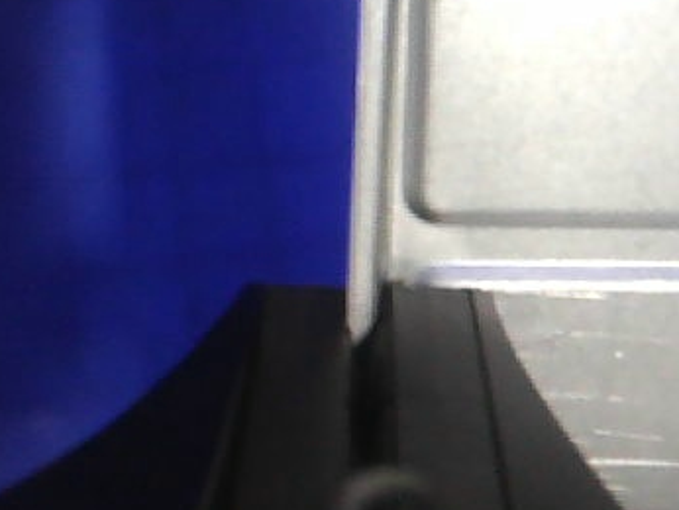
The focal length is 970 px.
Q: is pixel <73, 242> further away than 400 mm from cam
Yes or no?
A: No
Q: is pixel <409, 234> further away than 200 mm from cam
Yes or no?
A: No
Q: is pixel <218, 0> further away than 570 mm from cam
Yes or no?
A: No
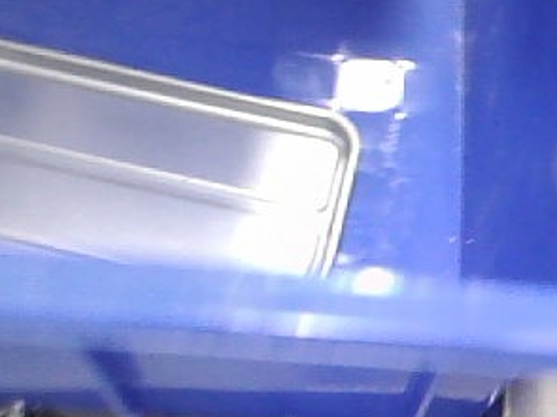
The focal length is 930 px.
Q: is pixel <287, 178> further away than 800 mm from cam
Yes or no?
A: No
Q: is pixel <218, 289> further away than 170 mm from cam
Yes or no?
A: Yes
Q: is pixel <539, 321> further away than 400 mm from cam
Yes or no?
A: No
